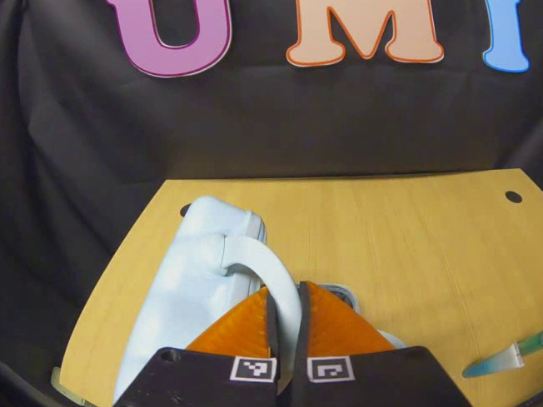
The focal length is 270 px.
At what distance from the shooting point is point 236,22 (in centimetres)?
38.3

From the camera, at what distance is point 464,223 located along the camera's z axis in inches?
18.38

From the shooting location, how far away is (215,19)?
1.230 feet

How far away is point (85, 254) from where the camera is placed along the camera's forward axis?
756mm

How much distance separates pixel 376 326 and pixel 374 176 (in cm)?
43.1

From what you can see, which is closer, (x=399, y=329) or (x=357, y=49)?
(x=399, y=329)

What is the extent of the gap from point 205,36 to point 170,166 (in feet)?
1.29

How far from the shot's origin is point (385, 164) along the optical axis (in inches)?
24.07

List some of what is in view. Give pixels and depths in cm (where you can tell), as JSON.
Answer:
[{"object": "pale-blue suitcase", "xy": [177, 295], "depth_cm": 16.0}, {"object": "tube", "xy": [515, 355]}, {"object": "table", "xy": [428, 261], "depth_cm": 41.9}]

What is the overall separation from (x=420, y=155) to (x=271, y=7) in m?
0.52

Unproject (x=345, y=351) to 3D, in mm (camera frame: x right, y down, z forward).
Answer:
(25, 64, 82)

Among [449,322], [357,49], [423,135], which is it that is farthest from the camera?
[423,135]

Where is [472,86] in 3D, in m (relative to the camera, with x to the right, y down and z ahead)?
(0.460, -0.293, 0.424)

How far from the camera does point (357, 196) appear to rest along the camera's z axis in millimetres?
592

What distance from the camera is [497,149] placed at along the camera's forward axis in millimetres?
546

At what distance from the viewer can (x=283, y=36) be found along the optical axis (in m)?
0.40

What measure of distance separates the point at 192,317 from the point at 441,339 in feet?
1.23

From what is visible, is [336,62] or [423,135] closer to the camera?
[336,62]
